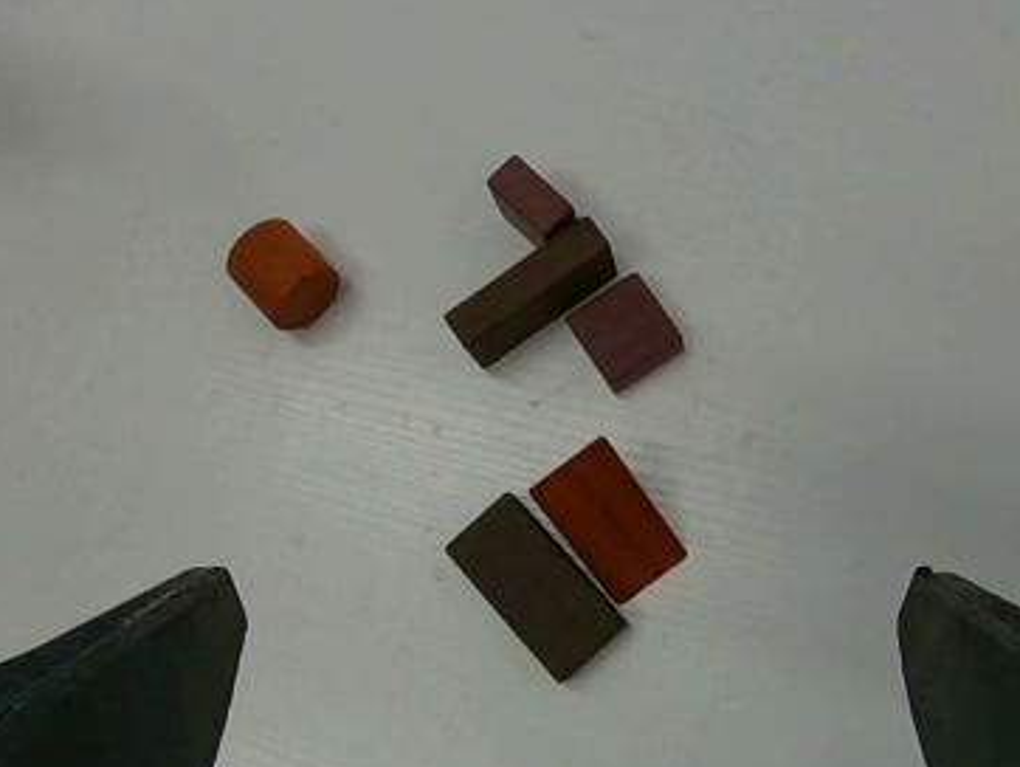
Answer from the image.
If the photo were cut along a vertical line running between the red slab seen at (607, 520) and the red cylinder seen at (283, 274), which piece would hold the red cylinder seen at (283, 274), the right or left one?
Left.
If a pointer landed on the dark brown slab seen at (533, 587) when it was meant for the red cylinder seen at (283, 274), which direction would correct it, left or right?
Left.
